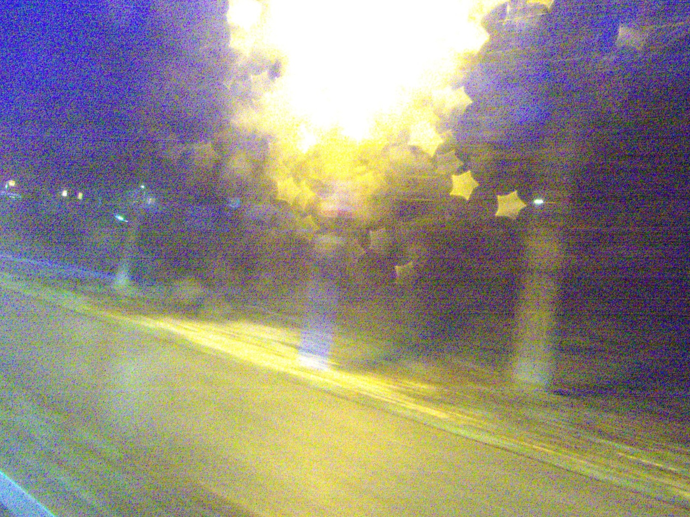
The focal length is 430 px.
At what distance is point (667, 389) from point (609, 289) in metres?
3.10

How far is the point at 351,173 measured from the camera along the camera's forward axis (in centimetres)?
598

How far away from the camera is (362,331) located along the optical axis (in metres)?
10.1

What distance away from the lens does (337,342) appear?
890cm

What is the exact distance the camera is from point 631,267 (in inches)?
385

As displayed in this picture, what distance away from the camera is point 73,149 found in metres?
12.1

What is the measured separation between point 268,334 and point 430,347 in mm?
3417

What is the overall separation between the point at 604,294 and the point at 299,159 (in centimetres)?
775

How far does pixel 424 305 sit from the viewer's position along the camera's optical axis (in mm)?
11048

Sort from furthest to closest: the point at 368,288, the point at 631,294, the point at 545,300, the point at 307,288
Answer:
the point at 307,288, the point at 368,288, the point at 631,294, the point at 545,300

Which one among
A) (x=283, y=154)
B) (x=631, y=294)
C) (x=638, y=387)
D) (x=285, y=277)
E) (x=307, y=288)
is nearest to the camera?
(x=283, y=154)

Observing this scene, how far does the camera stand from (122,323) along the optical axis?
7258 millimetres

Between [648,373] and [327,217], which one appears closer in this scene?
[327,217]

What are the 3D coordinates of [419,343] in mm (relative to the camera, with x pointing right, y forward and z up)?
(1628, 9211, -1786)

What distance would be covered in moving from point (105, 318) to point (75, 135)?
662 cm

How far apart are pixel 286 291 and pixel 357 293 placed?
327 cm

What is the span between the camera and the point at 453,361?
837 cm

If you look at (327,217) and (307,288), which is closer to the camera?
(327,217)

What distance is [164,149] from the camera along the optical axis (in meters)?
14.2

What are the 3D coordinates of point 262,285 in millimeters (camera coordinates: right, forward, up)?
(-3287, 16991, -1038)

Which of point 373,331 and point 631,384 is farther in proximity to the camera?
point 373,331

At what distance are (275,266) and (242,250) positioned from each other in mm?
6383

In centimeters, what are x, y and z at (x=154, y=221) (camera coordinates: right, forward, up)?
(-1635, 3663, 307)
